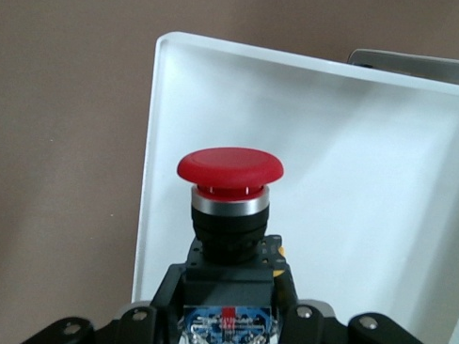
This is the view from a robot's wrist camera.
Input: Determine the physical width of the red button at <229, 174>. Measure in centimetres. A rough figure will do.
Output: 4
